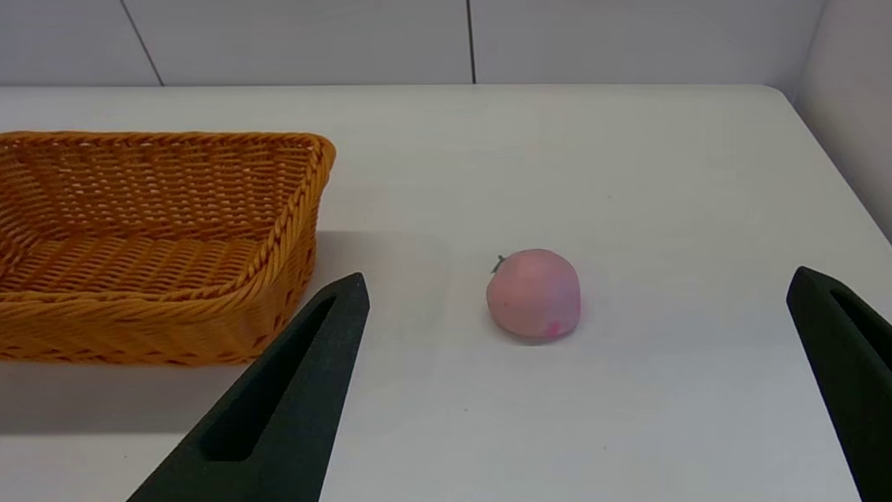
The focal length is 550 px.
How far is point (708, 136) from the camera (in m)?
0.55
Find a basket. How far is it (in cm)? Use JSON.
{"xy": [140, 239], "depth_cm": 43.1}
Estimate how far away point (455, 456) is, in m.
0.29
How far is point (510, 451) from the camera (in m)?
0.29
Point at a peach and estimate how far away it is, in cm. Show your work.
Pixel: (534, 294)
Endpoints: (486, 296), (581, 296)
Apparent size = 581 - 486 = 95 px
Actual size ≈ 5.9 cm
Depth = focal length * actual size / apparent size = 550 * 5.9 / 95 = 34.2 cm
